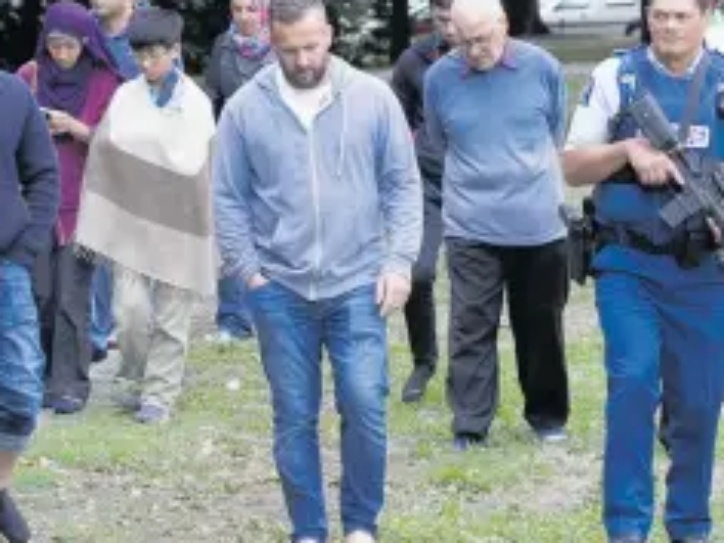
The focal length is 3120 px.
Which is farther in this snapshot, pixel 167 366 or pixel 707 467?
pixel 167 366

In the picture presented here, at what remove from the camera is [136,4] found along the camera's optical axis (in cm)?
1441

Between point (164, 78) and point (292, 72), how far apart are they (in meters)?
3.24

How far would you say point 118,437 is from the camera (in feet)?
43.4

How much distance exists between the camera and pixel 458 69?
1231 centimetres

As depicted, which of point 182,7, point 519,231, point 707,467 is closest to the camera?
point 707,467

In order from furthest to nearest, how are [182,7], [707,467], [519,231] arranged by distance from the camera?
[182,7] → [519,231] → [707,467]

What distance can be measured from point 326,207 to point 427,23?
3786 millimetres

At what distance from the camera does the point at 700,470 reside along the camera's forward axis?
10.1m

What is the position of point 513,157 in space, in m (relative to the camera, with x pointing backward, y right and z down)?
(-12.38, 0.60, -0.45)

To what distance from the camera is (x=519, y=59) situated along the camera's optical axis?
12.3 metres

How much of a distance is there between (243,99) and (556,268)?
266 centimetres

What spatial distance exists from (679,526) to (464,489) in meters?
1.81

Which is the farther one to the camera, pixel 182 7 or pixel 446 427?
pixel 182 7

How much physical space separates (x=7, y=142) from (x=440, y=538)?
6.53ft

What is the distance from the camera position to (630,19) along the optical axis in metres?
66.0

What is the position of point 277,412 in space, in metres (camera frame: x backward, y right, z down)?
(-10.41, -0.28, 0.47)

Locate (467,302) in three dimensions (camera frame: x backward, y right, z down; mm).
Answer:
(-12793, 435, 126)

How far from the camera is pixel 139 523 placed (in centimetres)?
1139

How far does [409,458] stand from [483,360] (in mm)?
534

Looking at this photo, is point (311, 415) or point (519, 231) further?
point (519, 231)

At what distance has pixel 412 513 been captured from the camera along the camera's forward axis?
1126 cm

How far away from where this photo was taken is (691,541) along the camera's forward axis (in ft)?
33.2
